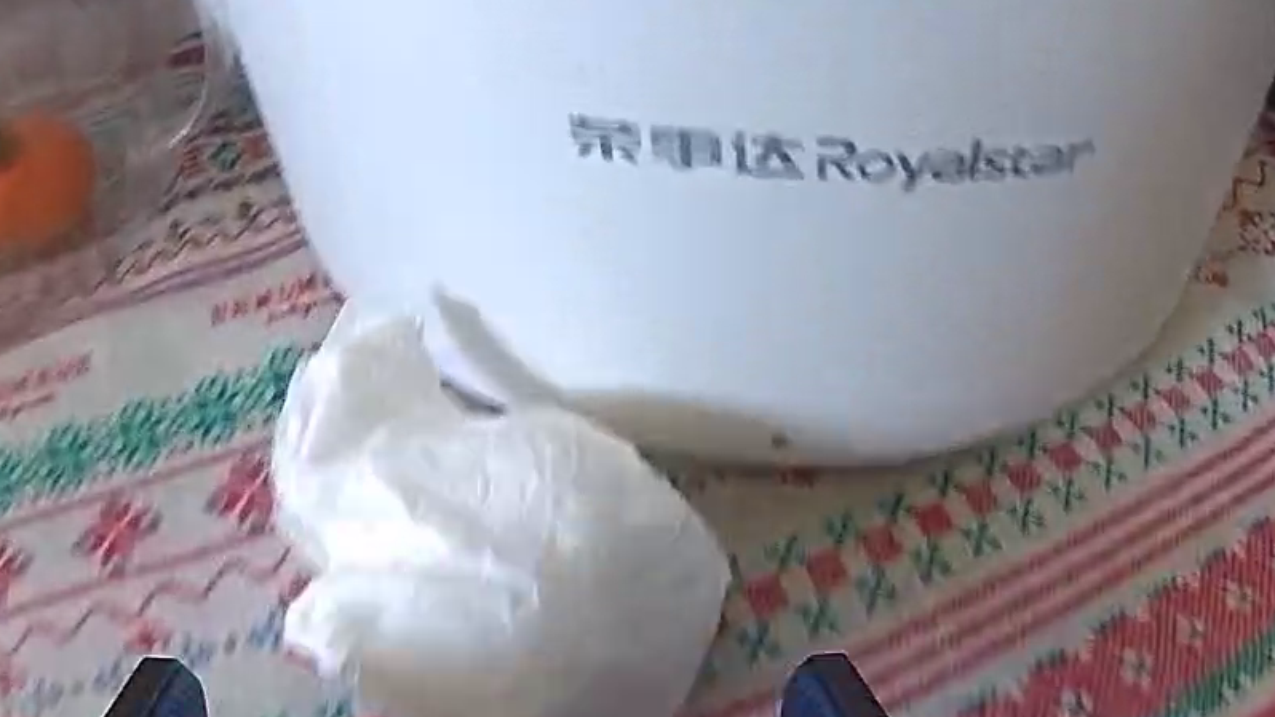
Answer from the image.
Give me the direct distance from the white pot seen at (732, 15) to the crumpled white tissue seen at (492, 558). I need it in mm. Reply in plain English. As the crow flies, the white pot seen at (732, 15) to the crumpled white tissue seen at (492, 558) is 68 mm.
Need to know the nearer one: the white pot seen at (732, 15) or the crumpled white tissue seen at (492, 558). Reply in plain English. Between the crumpled white tissue seen at (492, 558) and the white pot seen at (732, 15), the nearer to the camera turns out to be the white pot.
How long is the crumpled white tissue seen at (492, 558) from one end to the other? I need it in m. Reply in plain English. The estimated length of the crumpled white tissue seen at (492, 558) is 0.072 m.
